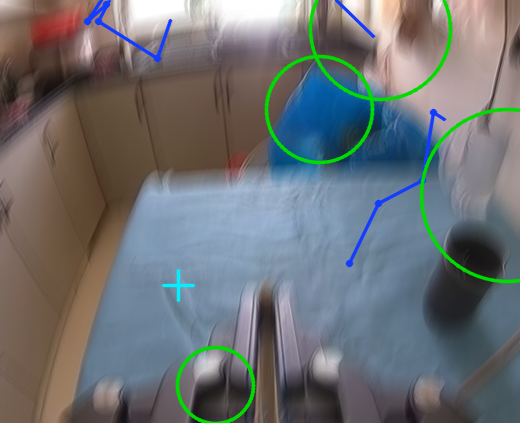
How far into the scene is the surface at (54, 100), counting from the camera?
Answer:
It's 1153 mm away.
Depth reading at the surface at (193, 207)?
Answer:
Close to 562 mm.
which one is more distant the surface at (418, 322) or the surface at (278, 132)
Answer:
I think the surface at (278, 132).
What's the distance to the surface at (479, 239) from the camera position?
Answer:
Around 332 mm.
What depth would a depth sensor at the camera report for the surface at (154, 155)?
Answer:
1611 mm or so.
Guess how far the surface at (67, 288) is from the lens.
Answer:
About 1228 mm.
